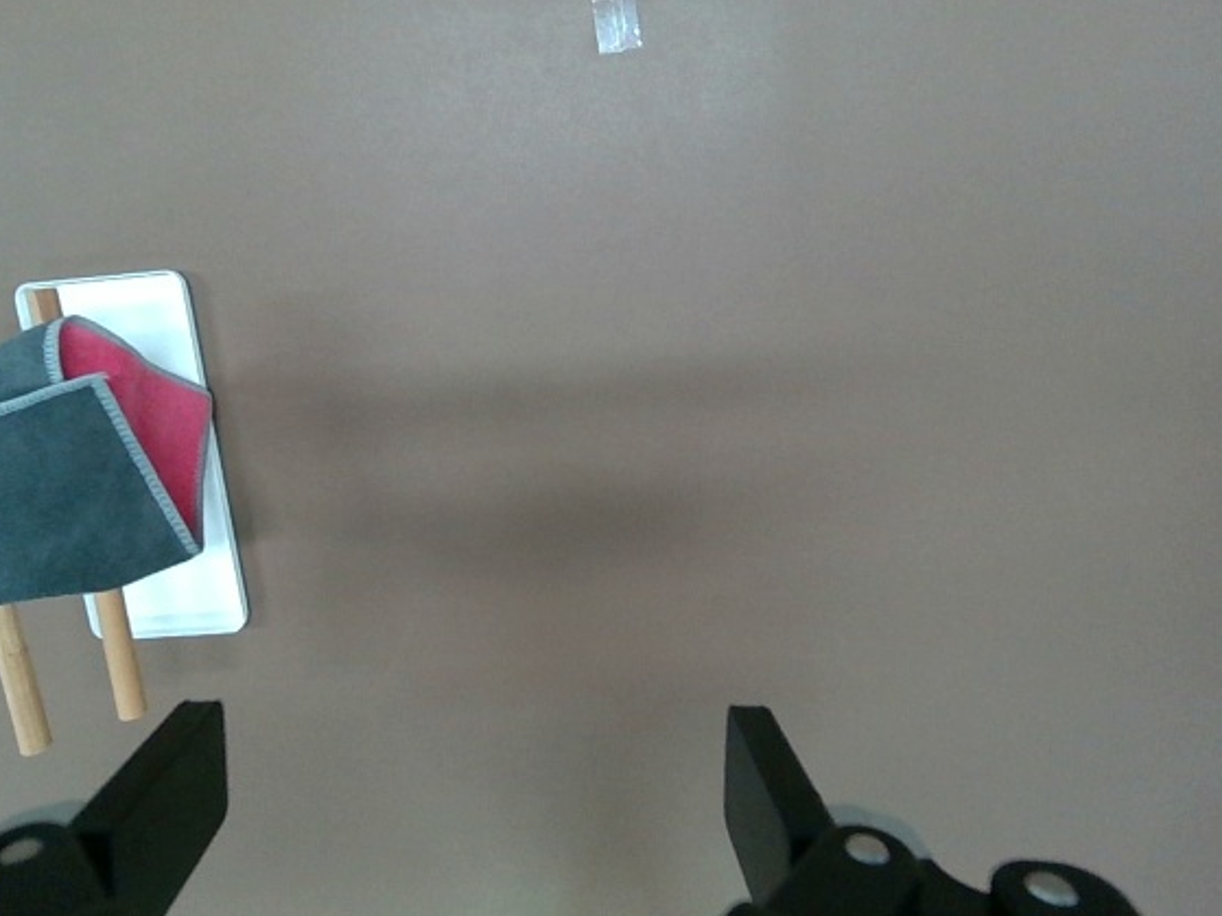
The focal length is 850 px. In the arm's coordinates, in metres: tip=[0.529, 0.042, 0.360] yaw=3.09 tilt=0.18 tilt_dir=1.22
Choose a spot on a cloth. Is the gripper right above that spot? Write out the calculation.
Cloth: pixel (42, 486)
Spot straight below the gripper: (547, 348)
Offset right in the image ≈ -0.248 m
Offset up in the image ≈ -0.043 m
Image right, in the arm's axes = (cos(yaw), sin(yaw)) = (cos(3.09), sin(3.09)) = (-0.999, 0.052)
Image up, in the arm's axes = (-sin(yaw), cos(yaw)) = (-0.052, -0.999)
Move = offset right × image right + offset up × image up = -0.248 × (-0.999, 0.052) + (-0.043) × (-0.052, -0.999) = (0.250, 0.030) m
Goal = tip + move = (0.529, 0.042) + (0.250, 0.030) = (0.779, 0.072) m
Length of the move = √(0.250² + 0.030²) = 0.252 m
Lined up (within 0.02 m)? 0.252 ≥ 0.02, so no
